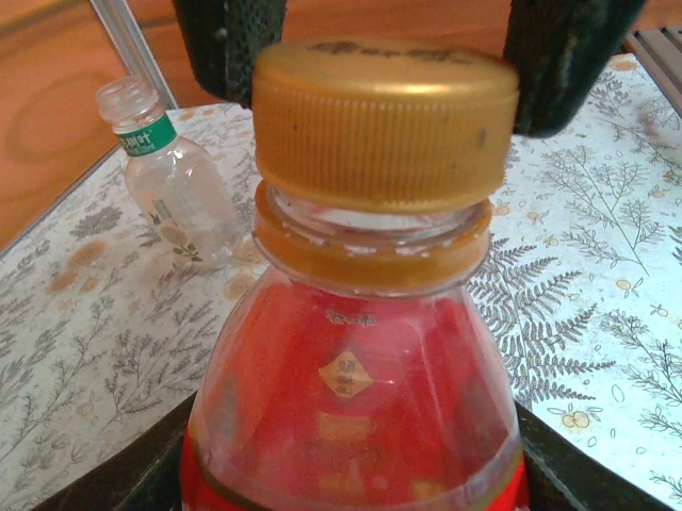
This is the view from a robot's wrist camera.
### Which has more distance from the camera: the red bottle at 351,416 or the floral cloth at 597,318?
The floral cloth

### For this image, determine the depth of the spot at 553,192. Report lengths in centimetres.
35.4 centimetres

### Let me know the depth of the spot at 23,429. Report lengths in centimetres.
29.1 centimetres

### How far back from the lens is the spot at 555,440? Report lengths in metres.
0.065 metres

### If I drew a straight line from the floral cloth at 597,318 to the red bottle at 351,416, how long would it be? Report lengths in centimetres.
25.8 centimetres

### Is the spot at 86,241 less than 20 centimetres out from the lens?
No

